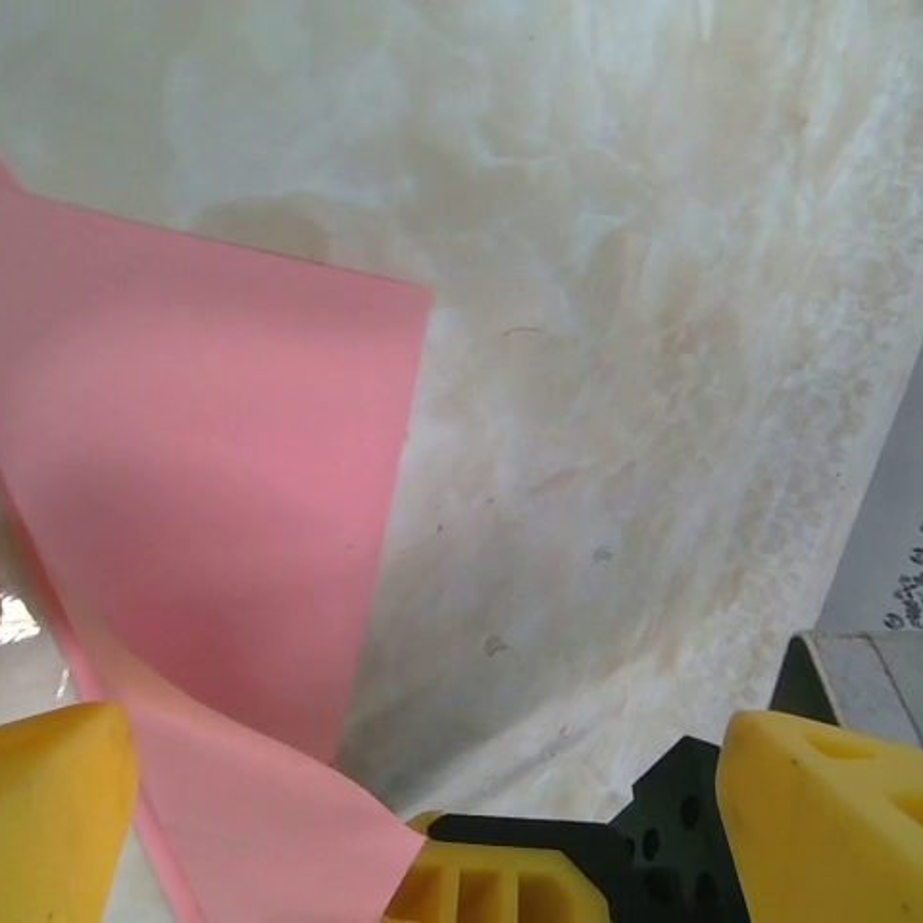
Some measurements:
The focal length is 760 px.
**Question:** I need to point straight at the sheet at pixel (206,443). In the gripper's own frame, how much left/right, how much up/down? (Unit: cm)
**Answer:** left: 3.3 cm, then up: 2.6 cm

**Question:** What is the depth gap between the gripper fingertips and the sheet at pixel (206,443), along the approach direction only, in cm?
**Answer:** 3.3 cm

